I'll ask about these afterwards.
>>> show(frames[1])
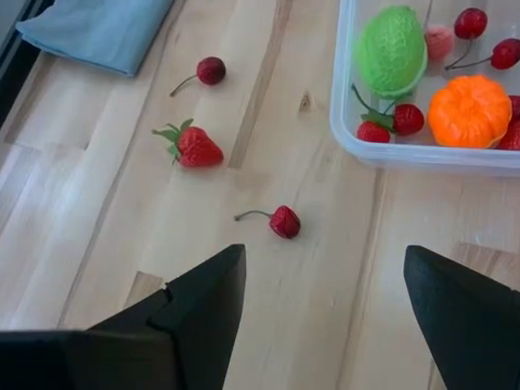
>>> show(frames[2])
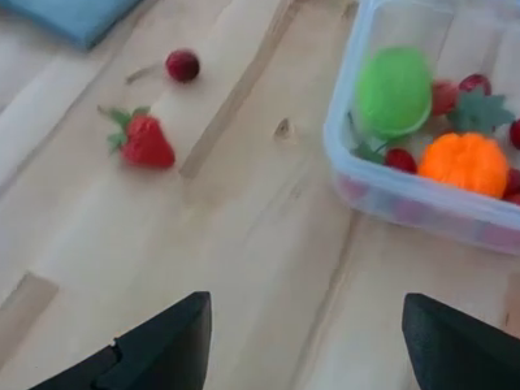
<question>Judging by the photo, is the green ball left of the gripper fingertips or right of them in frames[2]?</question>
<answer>Right.</answer>
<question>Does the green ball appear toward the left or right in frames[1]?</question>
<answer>Right.</answer>
